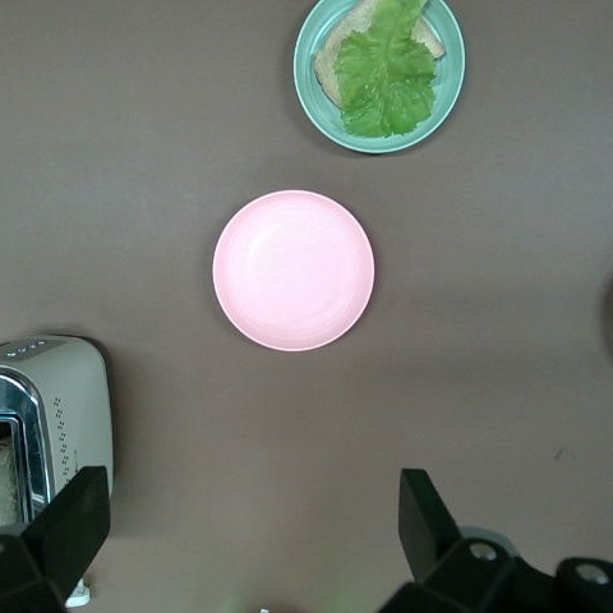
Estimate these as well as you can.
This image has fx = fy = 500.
Before I pick it up, is the pale pink plate wider than 3 inches? Answer yes or no. Answer: yes
Tell me how far into the scene the pale pink plate sits, measured from the camera. (in inches) Digits only. Answer: 24.9
